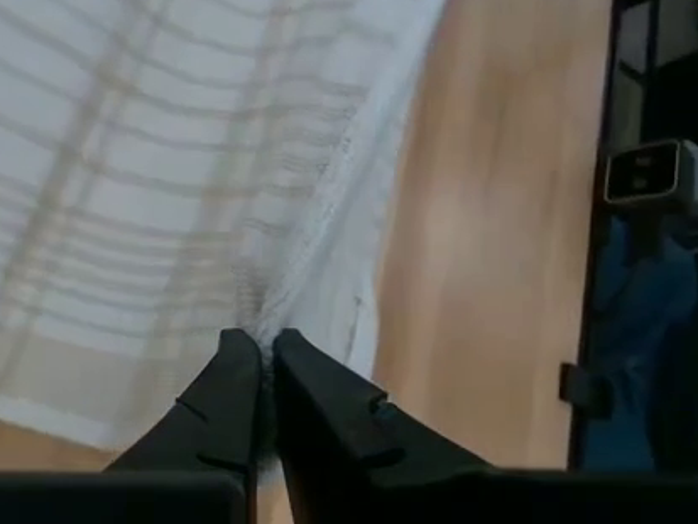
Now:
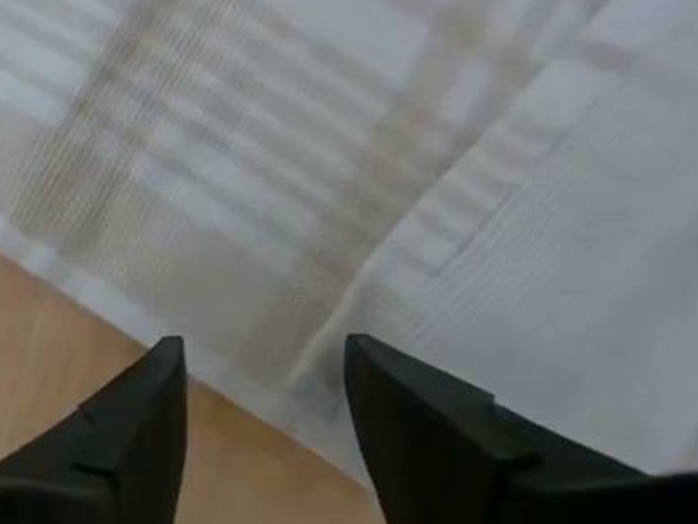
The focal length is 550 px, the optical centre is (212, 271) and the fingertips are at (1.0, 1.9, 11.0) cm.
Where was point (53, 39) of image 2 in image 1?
out of view
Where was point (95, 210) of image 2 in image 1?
[11, 357]
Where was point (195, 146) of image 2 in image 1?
[73, 308]
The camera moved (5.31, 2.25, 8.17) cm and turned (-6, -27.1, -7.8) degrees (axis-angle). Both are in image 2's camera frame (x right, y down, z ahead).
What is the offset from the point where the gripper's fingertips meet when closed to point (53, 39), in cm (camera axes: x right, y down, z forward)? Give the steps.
In image 1: out of view, so can't triangulate
Estimated depth ≈ 13.5 cm
Right of the camera = (x - centre x) · depth / focal length = (53 - 212) · 13.5 / 550 = -3.9 cm
Down from the camera = (y - centre y) · depth / focal length = (39 - 271) · 13.5 / 550 = -5.7 cm
From the fingertips = (right, down, depth) - fingertips = (-3.9, -5.7, 13.5) - (1.0, 1.9, 11.0) = (-4.9, -7.6, 2.5) cm
Is that point where the fingertips would close? no
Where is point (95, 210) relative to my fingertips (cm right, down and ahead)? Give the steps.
In image 1: (11, 357)
Lens distortion: small
Without the rotation = (11, 357) rotated by (6, 27.1, 7.8) degrees = (275, 286)
Parallax in x = 275 - 95 = 180 px
Pixels from centre = 275 - 212 = 63 px
Depth = (focal length · move right - pixels from centre · move ahead) / parallax = (550 · 5.31 - 63 · 8.17) / 180 = (2920.5 - 514.71) / 180 = 2405.79 / 180 = 13.4 cm
Right of the camera = (x - centre x) · depth / focal length = (95 - 212) · 13.4 / 550 = -2.9 cm
Down from the camera = (y - centre y) · depth / focal length = (210 - 271) · 13.4 / 550 = -1.5 cm
From the fingertips = (right, down, depth) - fingertips = (-2.9, -1.5, 13.4) - (1.0, 1.9, 11.0) = (-3.9, -3.4, 2.4) cm
Is that point where the fingertips would close? no
